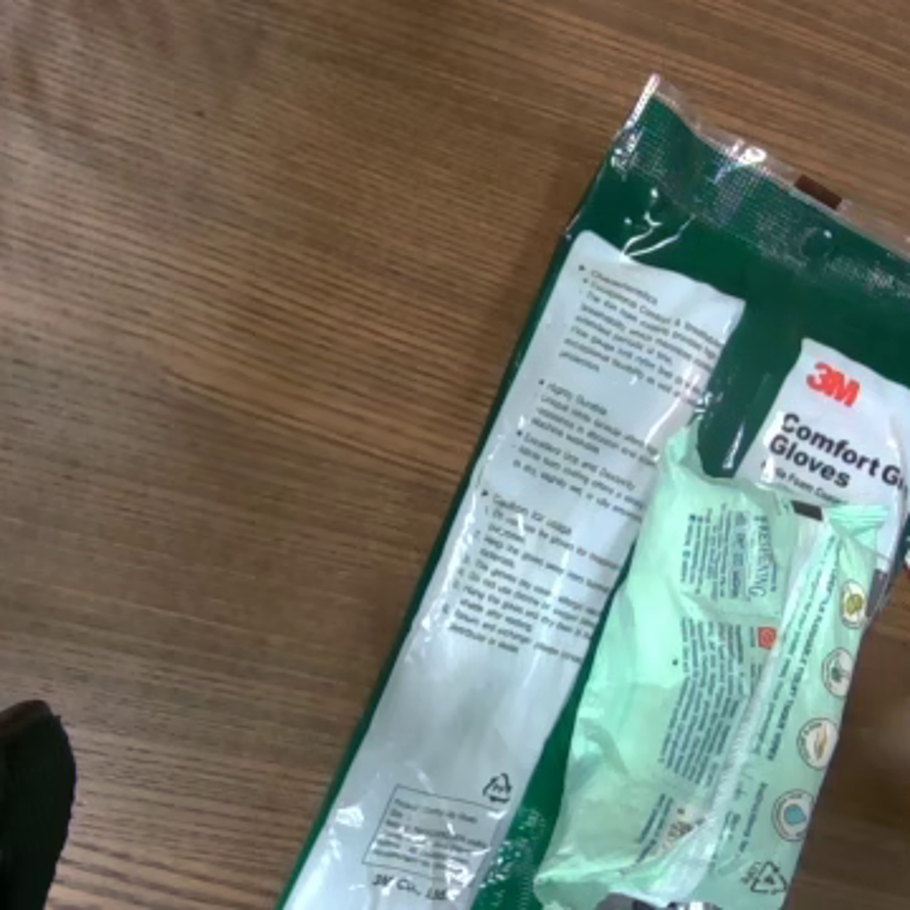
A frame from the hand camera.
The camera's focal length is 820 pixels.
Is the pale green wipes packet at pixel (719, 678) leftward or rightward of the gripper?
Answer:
Right.
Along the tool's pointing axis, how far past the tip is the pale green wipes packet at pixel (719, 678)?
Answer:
8.5 centimeters.
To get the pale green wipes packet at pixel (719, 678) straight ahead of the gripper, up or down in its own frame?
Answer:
Down.
